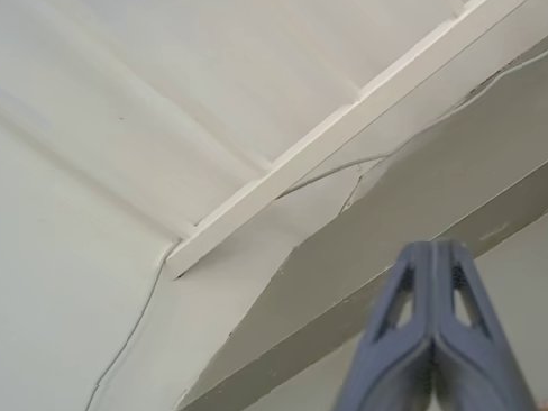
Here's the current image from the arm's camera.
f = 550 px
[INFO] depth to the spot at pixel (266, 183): 874 millimetres
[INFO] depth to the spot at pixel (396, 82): 747 millimetres
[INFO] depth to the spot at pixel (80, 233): 943 millimetres
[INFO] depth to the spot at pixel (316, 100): 1044 millimetres
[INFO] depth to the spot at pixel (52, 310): 932 millimetres
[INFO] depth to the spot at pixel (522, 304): 619 millimetres
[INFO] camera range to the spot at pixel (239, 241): 1045 millimetres
